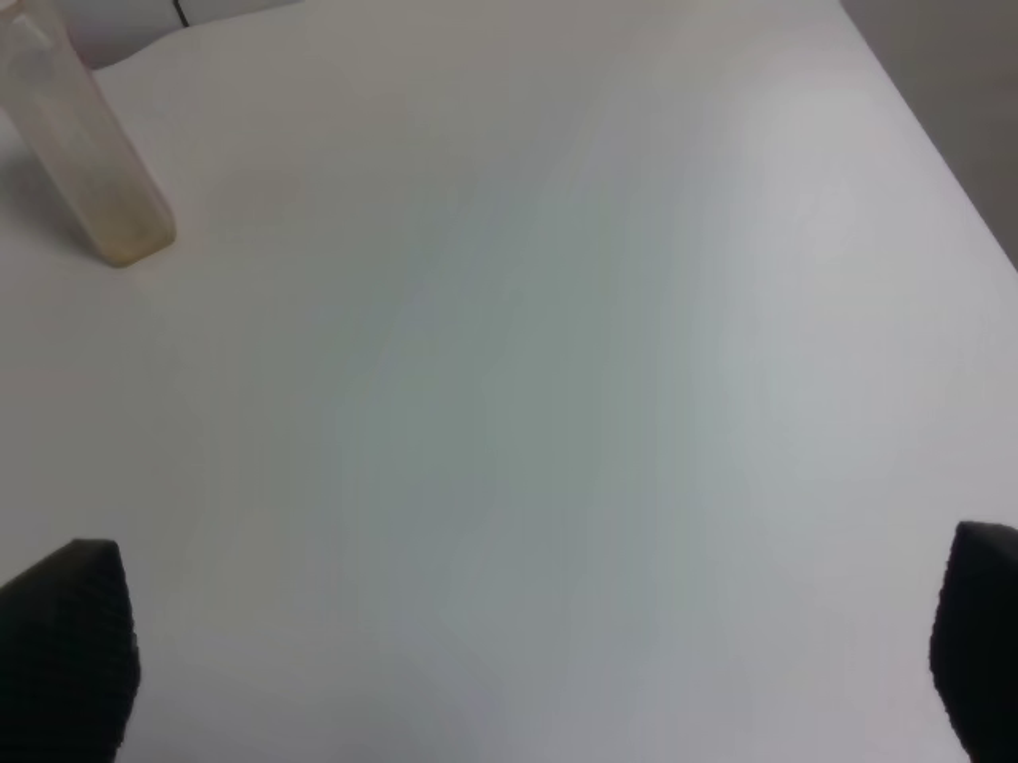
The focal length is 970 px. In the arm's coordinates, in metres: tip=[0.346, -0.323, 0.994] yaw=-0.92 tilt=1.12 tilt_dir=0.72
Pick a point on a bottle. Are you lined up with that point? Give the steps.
Bottle: at (88, 151)
Spot straight below the gripper: below the image
Error right in the image ~ -0.226 m
Error up in the image ~ 0.355 m
Image right, in the arm's axes = (cos(yaw), sin(yaw)) = (cos(-0.92), sin(-0.92)) = (0.606, -0.796)
Image up, in the arm's axes = (-sin(yaw), cos(yaw)) = (0.796, 0.606)
Move = error right * image right + error up * image up = -0.226 * (0.606, -0.796) + 0.355 * (0.796, 0.606) = (0.146, 0.395) m
Goal = tip + move = (0.346, -0.323) + (0.146, 0.395) = (0.492, 0.072) m
Length of the move = sqrt(0.146**2 + 0.395**2) = 0.421 m
Lined up (within 0.02 m)? 0.421 >= 0.02, so no
